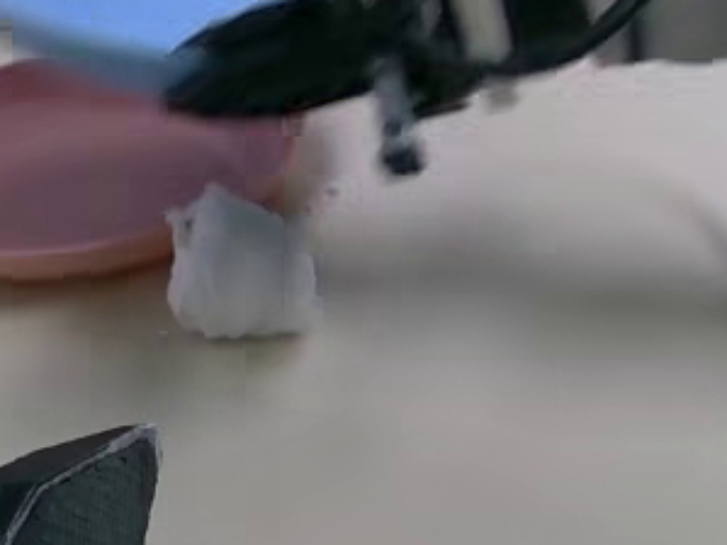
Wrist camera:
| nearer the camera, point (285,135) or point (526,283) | point (526,283) |
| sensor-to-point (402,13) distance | 11 inches |
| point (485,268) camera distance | 14 inches |
